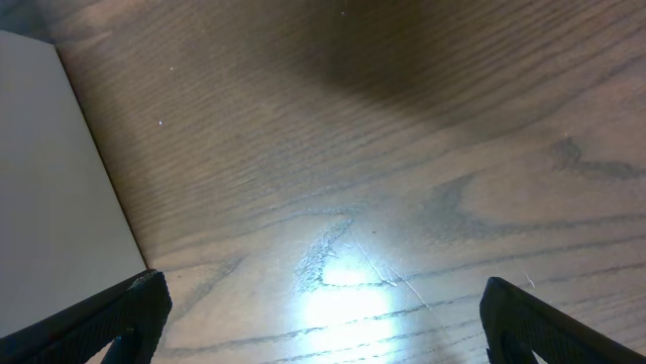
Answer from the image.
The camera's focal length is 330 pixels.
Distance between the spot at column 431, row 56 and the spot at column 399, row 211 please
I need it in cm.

9.6 cm

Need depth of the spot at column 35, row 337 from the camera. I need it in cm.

6.1 cm

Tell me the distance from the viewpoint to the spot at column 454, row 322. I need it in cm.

21.0 cm

